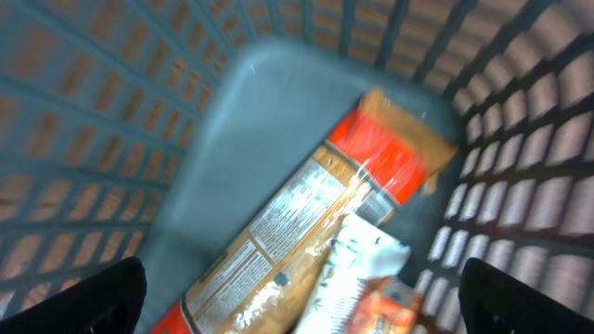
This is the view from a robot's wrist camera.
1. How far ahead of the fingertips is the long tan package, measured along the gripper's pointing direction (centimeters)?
about 15.0 centimetres
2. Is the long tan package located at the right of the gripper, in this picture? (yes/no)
yes
